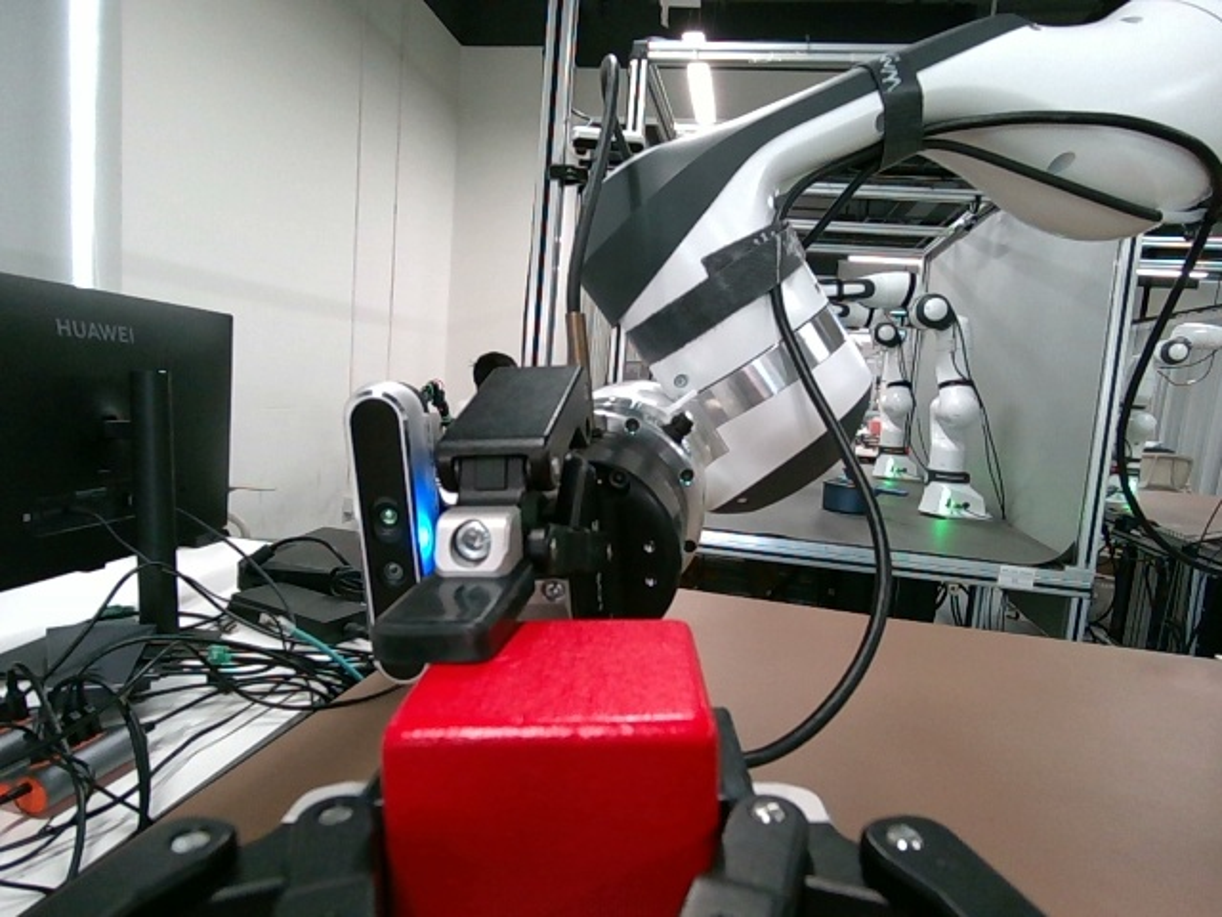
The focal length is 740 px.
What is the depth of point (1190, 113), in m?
0.341
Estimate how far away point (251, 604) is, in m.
0.961
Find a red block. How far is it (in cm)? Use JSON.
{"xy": [548, 772], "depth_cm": 10.3}
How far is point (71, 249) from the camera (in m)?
2.353
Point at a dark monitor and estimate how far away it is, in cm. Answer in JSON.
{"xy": [73, 344], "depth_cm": 81.1}
